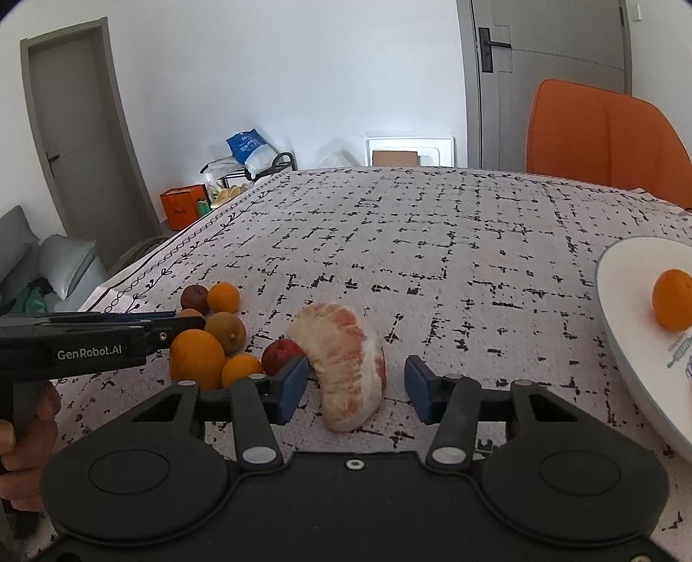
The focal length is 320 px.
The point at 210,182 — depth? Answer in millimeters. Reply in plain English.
From where the picture was taken, the point at 210,182 is about 1847 millimeters away.
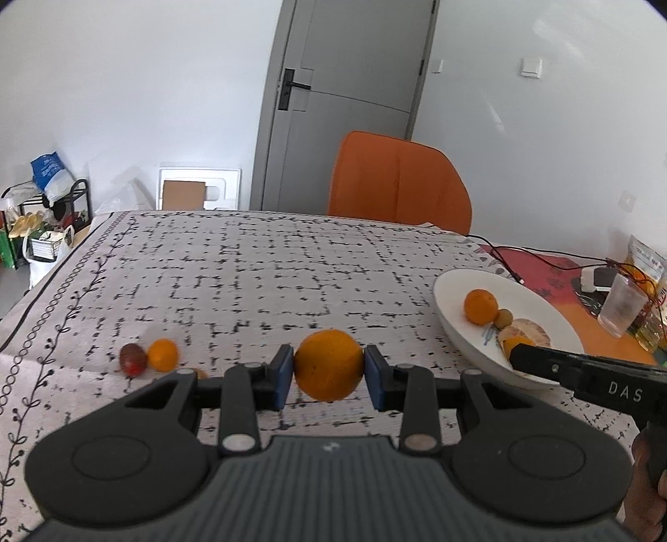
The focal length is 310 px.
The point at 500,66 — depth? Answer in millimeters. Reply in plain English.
From where the picture was taken, the point at 500,66 is about 958 millimeters away.
